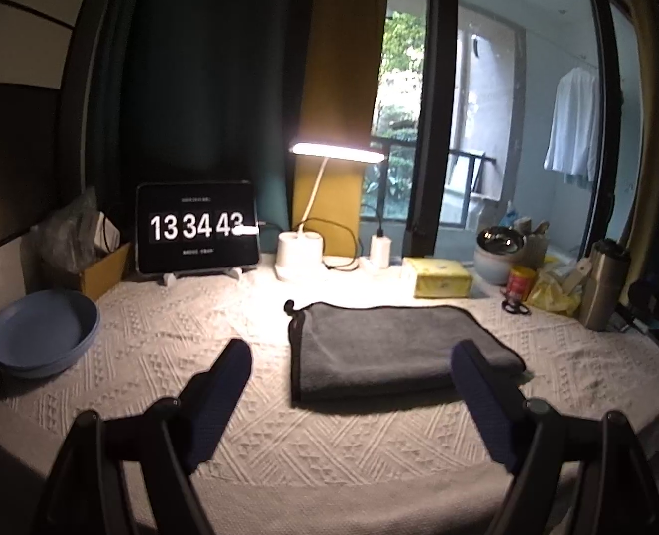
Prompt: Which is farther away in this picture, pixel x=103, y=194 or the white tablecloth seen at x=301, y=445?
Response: Pixel x=103, y=194.

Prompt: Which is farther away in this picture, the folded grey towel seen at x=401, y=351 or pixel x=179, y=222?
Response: Pixel x=179, y=222.

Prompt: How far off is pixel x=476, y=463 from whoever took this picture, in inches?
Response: 8.4 inches.

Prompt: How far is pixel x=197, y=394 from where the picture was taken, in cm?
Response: 7.8 centimeters.

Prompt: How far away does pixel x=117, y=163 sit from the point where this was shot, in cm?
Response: 51.7 centimeters.

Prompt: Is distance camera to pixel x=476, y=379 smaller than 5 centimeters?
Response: No.

